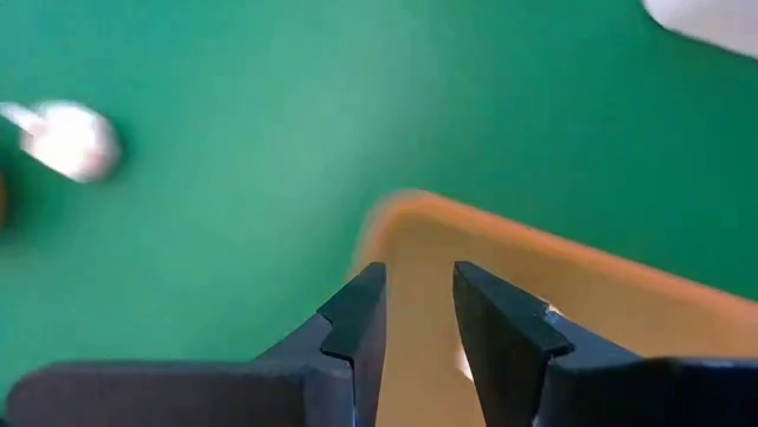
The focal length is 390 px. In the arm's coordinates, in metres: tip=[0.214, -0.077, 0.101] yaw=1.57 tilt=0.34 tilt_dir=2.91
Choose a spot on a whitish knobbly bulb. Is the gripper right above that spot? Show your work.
Whitish knobbly bulb: at (66, 132)
Where the gripper would land: (385, 247)
Error right in the picture ~ -0.158 m
Error up in the picture ~ 0.060 m
Picture right, in the arm's axes = (cos(yaw), sin(yaw)) = (cos(1.57), sin(1.57)) = (0.001, 1.000)
Picture up, in the arm's axes = (-sin(yaw), cos(yaw)) = (-1.000, 0.001)
Move = error right * picture right + error up * picture up = -0.158 * (0.001, 1.000) + 0.060 * (-1.000, 0.001) = (-0.060, -0.158) m
Target = tip + move = (0.214, -0.077) + (-0.060, -0.158) = (0.154, -0.235) m
Distance to move = sqrt((-0.060)**2 + (-0.158)**2) = 0.169 m
Lined up (within 0.02 m)? 0.169 >= 0.02, so no
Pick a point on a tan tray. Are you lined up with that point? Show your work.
Tan tray: at (659, 313)
Where the gripper would land: (385, 247)
Error right in the picture ~ 0.163 m
Error up in the picture ~ -0.041 m
Picture right, in the arm's axes = (cos(yaw), sin(yaw)) = (cos(1.57), sin(1.57)) = (0.001, 1.000)
Picture up, in the arm's axes = (-sin(yaw), cos(yaw)) = (-1.000, 0.001)
Move = error right * picture right + error up * picture up = 0.163 * (0.001, 1.000) + (-0.041) * (-1.000, 0.001) = (0.041, 0.163) m
Target = tip + move = (0.214, -0.077) + (0.041, 0.163) = (0.255, 0.086) m
Distance to move = sqrt(0.041**2 + 0.163**2) = 0.168 m
Lined up (within 0.02 m)? 0.168 >= 0.02, so no
